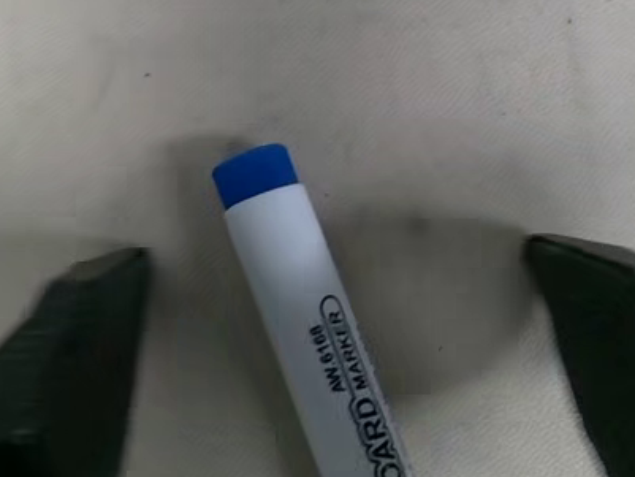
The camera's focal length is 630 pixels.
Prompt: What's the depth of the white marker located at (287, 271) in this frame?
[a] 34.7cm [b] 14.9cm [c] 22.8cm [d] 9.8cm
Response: d

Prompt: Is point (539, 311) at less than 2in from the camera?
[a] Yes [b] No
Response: b

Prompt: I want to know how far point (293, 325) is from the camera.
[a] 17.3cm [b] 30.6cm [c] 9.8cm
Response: c

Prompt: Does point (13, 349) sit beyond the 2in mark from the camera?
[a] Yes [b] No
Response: a

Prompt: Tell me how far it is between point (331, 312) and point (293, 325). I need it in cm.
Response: 0.6cm

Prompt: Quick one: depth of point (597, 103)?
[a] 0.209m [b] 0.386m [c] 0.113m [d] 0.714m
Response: c

